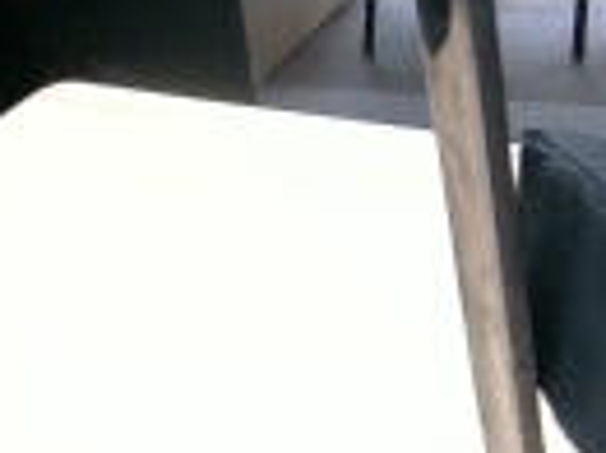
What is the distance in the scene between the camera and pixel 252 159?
55.5 cm

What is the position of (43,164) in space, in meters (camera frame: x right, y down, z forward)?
(-0.160, -0.038, 0.605)

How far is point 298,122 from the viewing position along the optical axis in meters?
0.578

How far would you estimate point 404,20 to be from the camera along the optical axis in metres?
2.242

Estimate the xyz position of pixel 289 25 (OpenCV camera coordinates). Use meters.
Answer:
(-0.035, -0.454, 2.260)

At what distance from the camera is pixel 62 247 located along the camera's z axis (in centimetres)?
52.3

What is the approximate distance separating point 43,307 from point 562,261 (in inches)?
16.36

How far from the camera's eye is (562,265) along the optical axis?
0.096 metres

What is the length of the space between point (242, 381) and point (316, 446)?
48 mm

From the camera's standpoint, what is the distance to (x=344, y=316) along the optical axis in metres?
0.436

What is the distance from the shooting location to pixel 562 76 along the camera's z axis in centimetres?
187.3

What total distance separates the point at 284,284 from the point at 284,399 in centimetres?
7.3

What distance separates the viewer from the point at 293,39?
227.4 cm

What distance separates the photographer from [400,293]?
44.0cm

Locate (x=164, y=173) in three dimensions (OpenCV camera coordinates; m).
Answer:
(-0.079, -0.030, 0.563)
